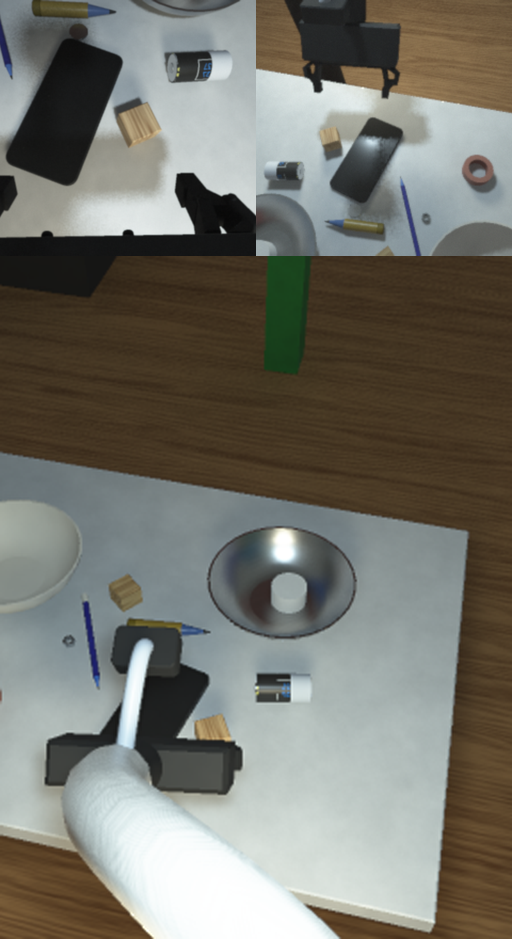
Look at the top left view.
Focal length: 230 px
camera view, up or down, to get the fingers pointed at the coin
up
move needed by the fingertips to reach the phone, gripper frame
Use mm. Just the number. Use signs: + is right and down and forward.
-37, -16, 103
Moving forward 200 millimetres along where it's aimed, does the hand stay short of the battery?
Nope.
